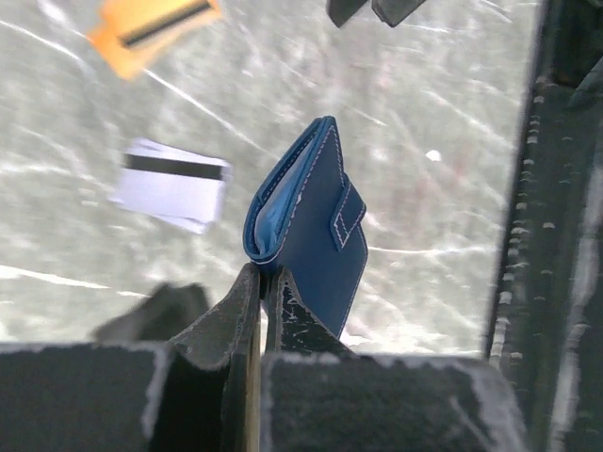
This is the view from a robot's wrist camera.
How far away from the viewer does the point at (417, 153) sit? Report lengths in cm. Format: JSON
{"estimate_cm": 36.6}
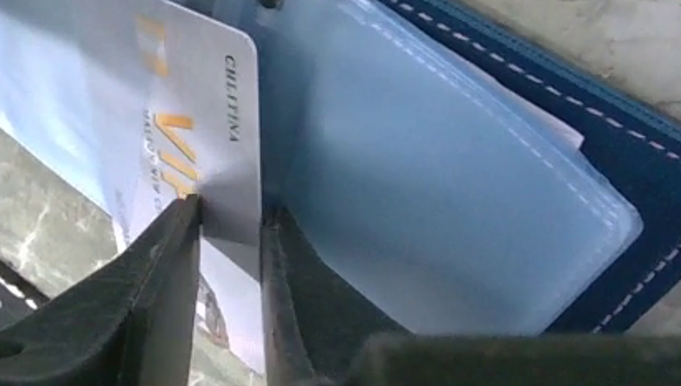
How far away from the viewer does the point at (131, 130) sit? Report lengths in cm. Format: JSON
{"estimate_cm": 15.2}
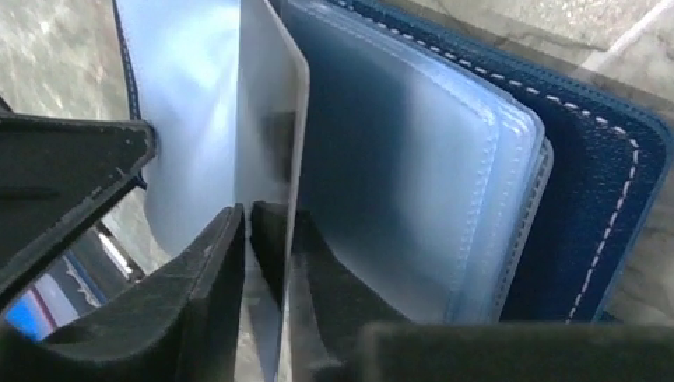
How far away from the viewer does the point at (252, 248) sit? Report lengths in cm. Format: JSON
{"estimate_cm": 14.4}
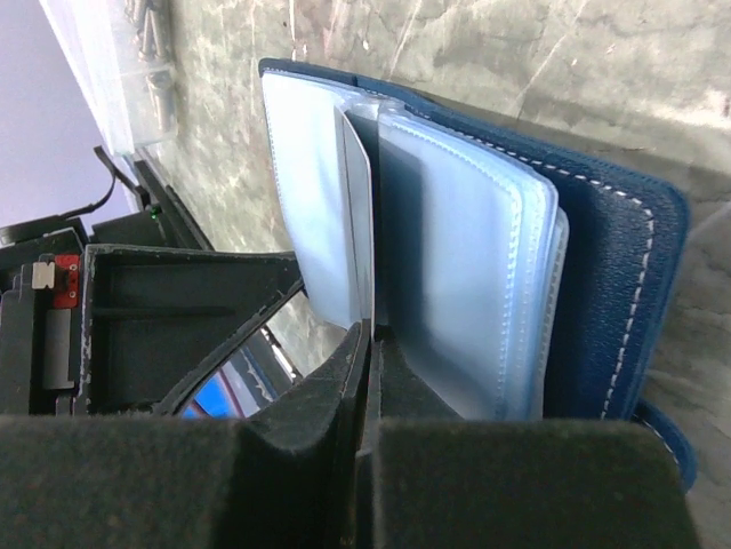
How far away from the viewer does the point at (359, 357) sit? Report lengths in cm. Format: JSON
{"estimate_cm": 11.3}
